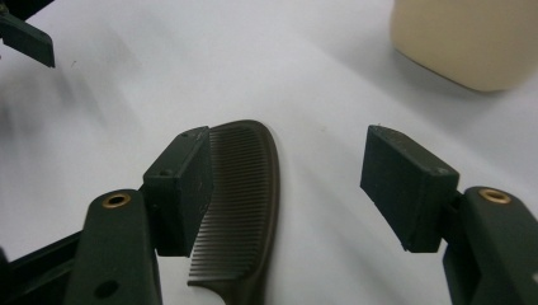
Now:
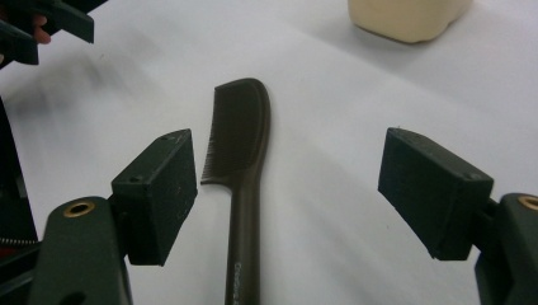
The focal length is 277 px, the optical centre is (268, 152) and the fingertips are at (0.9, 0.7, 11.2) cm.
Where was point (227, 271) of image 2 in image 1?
out of view
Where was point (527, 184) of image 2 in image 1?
out of view
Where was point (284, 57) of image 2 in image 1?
[299, 91]
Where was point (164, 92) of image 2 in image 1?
[145, 126]
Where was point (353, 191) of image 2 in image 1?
out of view
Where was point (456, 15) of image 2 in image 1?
out of view
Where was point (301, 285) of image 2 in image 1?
out of view
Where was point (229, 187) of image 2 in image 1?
[222, 298]
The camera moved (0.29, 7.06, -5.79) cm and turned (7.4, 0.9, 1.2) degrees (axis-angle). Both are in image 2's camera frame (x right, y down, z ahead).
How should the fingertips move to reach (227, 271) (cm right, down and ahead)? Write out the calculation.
Same point in image 1: out of view, so can't triangulate
Estimated depth ~ 14.9 cm
Right of the camera = (x - centre x) * depth / focal length = (227 - 268) * 14.9 / 277 = -2.2 cm
Down from the camera = (y - centre y) * depth / focal length = (271 - 152) * 14.9 / 277 = 6.4 cm
Offset = (right, down, depth) - fingertips = (-2.2, 6.4, 14.9) - (0.9, 0.7, 11.2) = (-3.1, 5.7, 3.7) cm
If I closed now, would that point be between the fingertips? no
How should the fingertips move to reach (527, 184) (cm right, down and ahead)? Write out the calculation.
Same point in image 1: out of view, so can't triangulate
Estimated depth ~ 14.9 cm
Right of the camera ~ 14.1 cm
Down from the camera ~ 1.8 cm
Offset = (right, down, depth) - fingertips = (14.1, 1.8, 14.9) - (0.9, 0.7, 11.2) = (13.2, 1.1, 3.7) cm
If I closed now, would that point be between the fingertips? no
